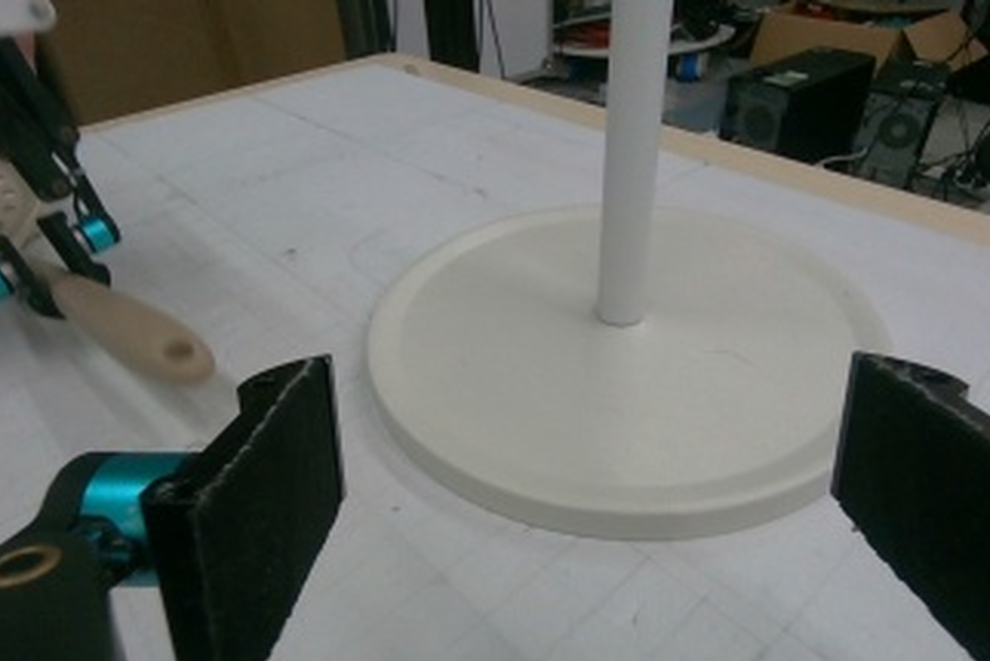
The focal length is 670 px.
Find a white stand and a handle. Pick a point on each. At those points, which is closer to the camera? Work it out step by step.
White stand: at (644, 431), depth ≈ 21.6 cm
Handle: at (146, 339), depth ≈ 23.9 cm
Depths: 21.6 < 23.9
Closer: white stand
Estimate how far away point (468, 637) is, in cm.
17.6
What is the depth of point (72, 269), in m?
0.28
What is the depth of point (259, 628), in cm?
7.5
